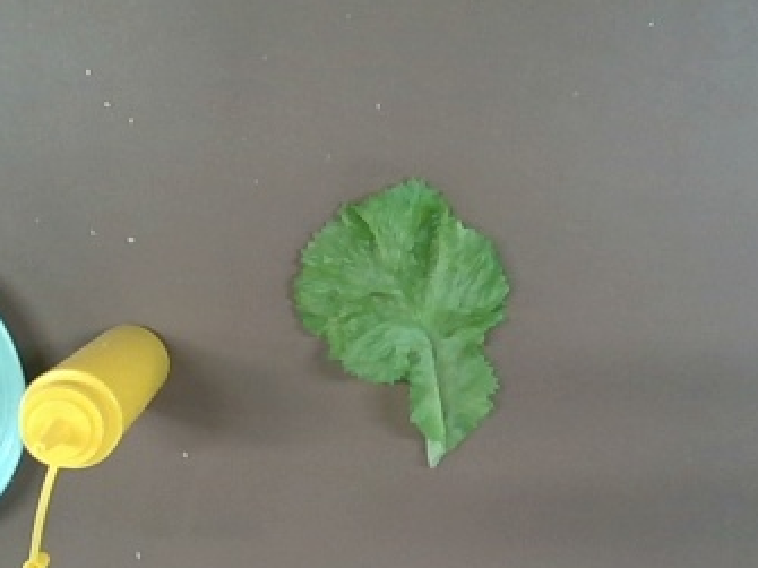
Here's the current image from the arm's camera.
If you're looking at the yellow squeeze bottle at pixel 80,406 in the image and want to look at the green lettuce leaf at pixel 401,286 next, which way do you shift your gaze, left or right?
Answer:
right
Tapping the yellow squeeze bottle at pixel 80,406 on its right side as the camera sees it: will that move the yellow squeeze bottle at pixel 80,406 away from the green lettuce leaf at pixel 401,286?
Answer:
yes
